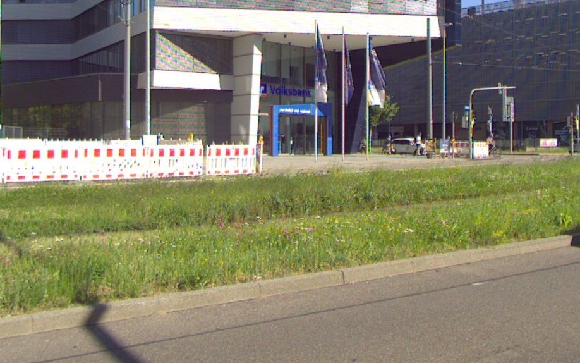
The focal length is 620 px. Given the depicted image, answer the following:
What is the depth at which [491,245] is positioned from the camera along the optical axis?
790cm

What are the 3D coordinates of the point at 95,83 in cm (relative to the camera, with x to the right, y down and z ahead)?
(-1361, -650, 4221)

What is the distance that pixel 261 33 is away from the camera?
4460cm

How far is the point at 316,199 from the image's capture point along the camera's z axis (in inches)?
491

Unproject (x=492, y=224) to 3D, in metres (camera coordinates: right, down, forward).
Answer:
(2.59, 0.51, 8.31)

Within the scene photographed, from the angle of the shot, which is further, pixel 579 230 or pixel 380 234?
pixel 579 230

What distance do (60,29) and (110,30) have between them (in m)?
12.0

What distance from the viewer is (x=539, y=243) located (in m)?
8.55

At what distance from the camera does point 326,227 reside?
817 cm

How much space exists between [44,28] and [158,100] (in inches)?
773

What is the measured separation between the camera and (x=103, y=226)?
27.3 feet

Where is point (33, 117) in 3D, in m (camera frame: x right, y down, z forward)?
(-20.78, -4.94, 48.65)

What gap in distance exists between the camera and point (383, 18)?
4390 centimetres

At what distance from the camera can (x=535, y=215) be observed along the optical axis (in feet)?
31.6

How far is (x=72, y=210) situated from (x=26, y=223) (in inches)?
35.9

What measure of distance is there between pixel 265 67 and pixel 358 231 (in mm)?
40378

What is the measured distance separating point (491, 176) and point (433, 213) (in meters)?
9.76

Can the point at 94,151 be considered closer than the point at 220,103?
Yes

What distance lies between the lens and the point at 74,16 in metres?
54.9

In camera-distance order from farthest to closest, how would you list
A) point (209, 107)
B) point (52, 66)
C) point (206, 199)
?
1. point (52, 66)
2. point (209, 107)
3. point (206, 199)

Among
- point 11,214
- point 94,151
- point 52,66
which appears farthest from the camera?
point 52,66

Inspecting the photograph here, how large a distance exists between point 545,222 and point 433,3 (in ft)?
126

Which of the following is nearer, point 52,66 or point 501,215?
point 501,215
